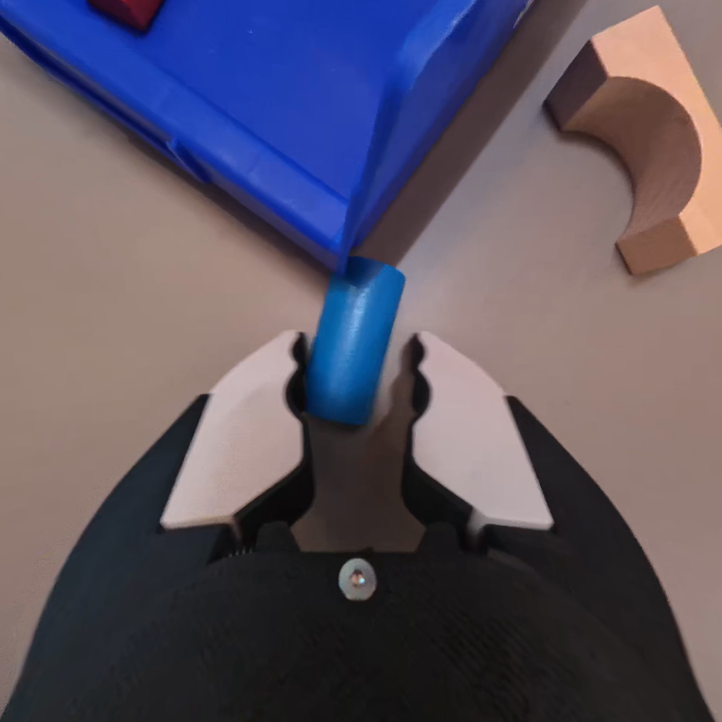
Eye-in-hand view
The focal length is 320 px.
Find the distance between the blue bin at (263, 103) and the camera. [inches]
5.6 in
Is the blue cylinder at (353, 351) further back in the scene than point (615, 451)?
No
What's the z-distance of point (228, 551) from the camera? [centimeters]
6.3 cm
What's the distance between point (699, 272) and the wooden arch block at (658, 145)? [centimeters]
6.1 cm
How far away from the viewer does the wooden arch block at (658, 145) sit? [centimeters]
13.3 cm
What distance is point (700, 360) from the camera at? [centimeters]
15.0 cm
